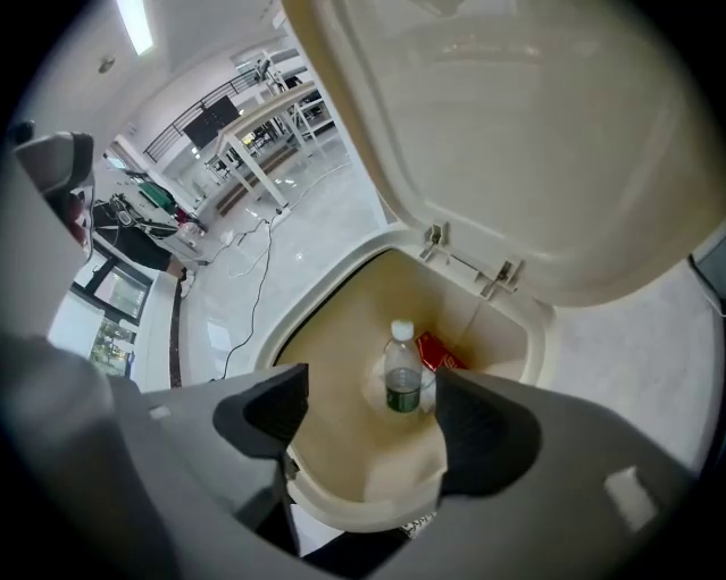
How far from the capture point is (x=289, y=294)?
30.34 inches

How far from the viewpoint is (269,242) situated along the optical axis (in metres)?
1.075

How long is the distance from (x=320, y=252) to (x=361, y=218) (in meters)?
0.255

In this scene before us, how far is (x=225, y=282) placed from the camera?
112.3cm

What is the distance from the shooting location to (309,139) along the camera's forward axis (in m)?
2.611

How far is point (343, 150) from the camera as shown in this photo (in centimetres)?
143.8

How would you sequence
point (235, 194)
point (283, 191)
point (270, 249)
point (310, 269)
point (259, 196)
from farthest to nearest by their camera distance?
point (235, 194) → point (259, 196) → point (283, 191) → point (270, 249) → point (310, 269)

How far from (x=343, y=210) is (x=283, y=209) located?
67.8cm

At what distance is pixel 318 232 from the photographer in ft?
2.907

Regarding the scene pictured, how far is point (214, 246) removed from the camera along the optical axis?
1.681m

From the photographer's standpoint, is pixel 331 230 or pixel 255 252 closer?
pixel 331 230

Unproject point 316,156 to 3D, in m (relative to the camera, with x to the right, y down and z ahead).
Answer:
(-0.562, -1.567, 1.706)

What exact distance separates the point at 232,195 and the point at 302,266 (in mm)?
2871

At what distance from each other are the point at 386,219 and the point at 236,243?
151.1 centimetres

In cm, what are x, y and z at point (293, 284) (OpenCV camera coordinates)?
(-32.5, -2.6, 78.6)

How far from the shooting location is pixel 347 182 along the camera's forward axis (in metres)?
1.048

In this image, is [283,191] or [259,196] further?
[259,196]

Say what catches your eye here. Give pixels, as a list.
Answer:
- clear plastic bottle (403, 370)
- red packet (440, 351)
